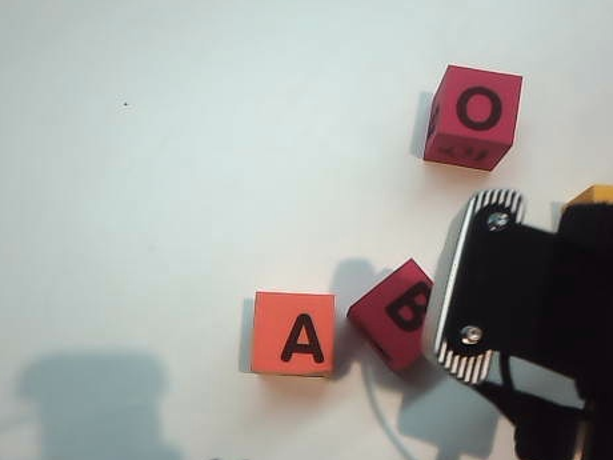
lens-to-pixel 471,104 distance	41.3 cm.
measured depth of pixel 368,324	38.4 cm.
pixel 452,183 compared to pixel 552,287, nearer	Pixel 552,287.
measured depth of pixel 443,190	45.3 cm.
